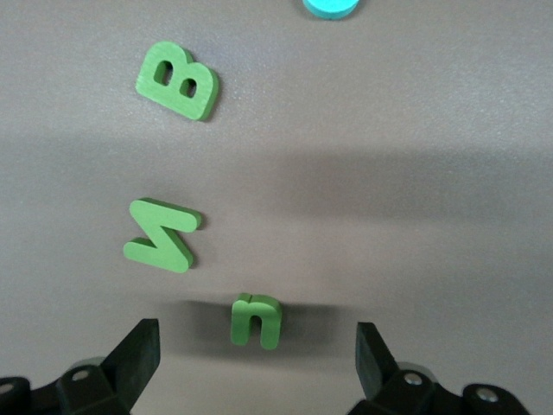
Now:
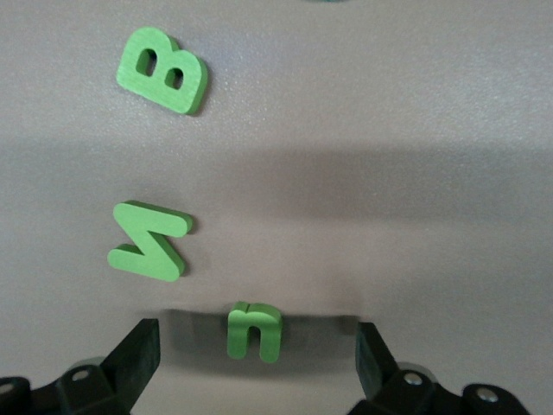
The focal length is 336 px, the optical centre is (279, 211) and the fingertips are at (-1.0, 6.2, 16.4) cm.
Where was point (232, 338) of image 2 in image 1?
[235, 326]
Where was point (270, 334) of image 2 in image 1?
[270, 323]
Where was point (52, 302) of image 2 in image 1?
[70, 289]
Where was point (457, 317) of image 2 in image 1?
[443, 312]
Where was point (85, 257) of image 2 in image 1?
[102, 248]
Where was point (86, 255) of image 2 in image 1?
[103, 247]
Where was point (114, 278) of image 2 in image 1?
[128, 269]
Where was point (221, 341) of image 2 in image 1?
[225, 328]
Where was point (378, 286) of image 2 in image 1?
[371, 281]
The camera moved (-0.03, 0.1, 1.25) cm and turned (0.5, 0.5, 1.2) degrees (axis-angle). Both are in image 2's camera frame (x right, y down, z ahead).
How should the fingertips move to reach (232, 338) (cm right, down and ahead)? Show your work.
Match in image 1: (235, 326)
Lens distortion: small
Without the rotation = (235, 326) rotated by (-0.5, -0.5, -1.2) degrees = (234, 330)
Parallax in y = 330 - 338 = -8 px, too small to triangulate
Depth ≈ 14.7 cm
Right of the camera = (x - centre x) × depth / focal length = (232 - 279) × 14.7 / 336 = -2.1 cm
Down from the camera = (y - centre y) × depth / focal length = (338 - 211) × 14.7 / 336 = 5.6 cm
From the fingertips = (right, down, depth) - fingertips = (-2.1, 5.6, 14.7) - (-1.0, 6.2, 16.4) = (-1.1, -0.6, -1.7) cm
Is that point where the fingertips would close? yes
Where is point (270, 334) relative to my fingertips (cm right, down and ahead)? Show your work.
Match in image 1: (270, 323)
Lens distortion: small
Without the rotation = (270, 323) rotated by (-0.5, -0.5, -1.2) degrees = (269, 326)
Parallax in y = 326 - 334 = -8 px, too small to triangulate
Depth ≈ 14.5 cm
Right of the camera = (x - centre x) × depth / focal length = (270 - 279) × 14.5 / 336 = -0.4 cm
Down from the camera = (y - centre y) × depth / focal length = (334 - 211) × 14.5 / 336 = 5.3 cm
From the fingertips = (right, down, depth) - fingertips = (-0.4, 5.3, 14.5) - (-1.0, 6.2, 16.4) = (0.6, -0.9, -1.9) cm
Is that point where the fingertips would close? maybe
